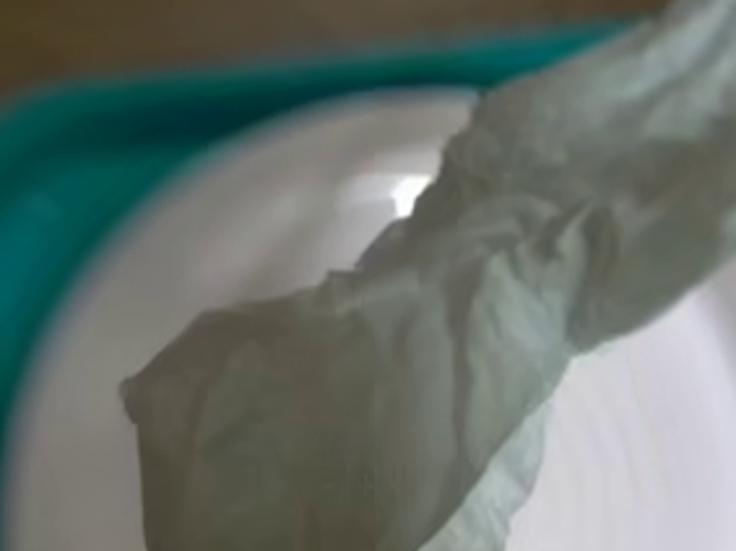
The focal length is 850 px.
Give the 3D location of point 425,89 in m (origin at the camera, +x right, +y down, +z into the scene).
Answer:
(0.013, -0.043, 0.202)

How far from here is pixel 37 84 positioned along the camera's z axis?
0.200m

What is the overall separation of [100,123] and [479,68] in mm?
90

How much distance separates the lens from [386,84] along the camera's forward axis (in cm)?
20.4

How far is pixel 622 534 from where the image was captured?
210 mm

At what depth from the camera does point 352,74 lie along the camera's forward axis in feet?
0.661

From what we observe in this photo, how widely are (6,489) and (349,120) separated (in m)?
0.115

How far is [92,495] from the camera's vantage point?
0.182m

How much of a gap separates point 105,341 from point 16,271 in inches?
1.37

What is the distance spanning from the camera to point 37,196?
191 mm

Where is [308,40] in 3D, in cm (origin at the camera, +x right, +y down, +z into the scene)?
(-1.5, -5.8, 21.0)

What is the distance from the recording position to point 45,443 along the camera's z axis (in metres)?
0.174

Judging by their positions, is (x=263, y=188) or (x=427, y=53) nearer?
(x=263, y=188)

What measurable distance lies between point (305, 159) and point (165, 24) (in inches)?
2.13

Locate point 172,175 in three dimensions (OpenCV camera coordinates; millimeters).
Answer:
(-47, -24, 201)

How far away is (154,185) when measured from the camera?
0.201 metres

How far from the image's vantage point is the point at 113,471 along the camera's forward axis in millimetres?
185

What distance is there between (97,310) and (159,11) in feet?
0.256

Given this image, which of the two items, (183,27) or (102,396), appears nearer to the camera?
(102,396)

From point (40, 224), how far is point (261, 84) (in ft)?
0.202

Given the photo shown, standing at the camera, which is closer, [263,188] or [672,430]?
[263,188]
